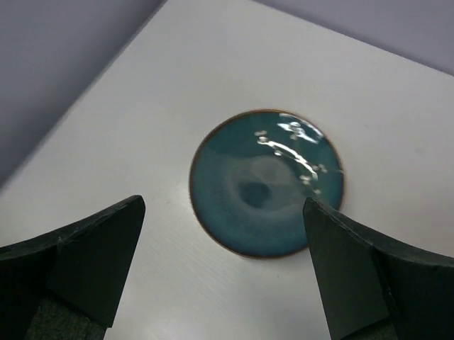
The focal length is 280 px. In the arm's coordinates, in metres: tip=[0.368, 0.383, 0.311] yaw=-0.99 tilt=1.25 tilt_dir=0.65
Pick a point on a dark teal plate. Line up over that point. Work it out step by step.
Dark teal plate: at (265, 159)
Where the gripper would land: (269, 246)
Offset right in the picture ≈ -0.002 m
Offset up in the picture ≈ 0.127 m
Picture right, in the arm's axes = (cos(yaw), sin(yaw)) = (cos(-0.99), sin(-0.99)) = (0.549, -0.836)
Picture up, in the arm's axes = (-sin(yaw), cos(yaw)) = (0.836, 0.549)
Move = offset right · picture right + offset up · picture up = -0.002 · (0.549, -0.836) + 0.127 · (0.836, 0.549) = (0.105, 0.071) m
New position = tip + move = (0.368, 0.383) + (0.105, 0.071) = (0.473, 0.454) m
Length of the move = √(0.105² + 0.071²) = 0.127 m
Lined up before moving (within 0.02 m)? 0.127 ≥ 0.02, so no
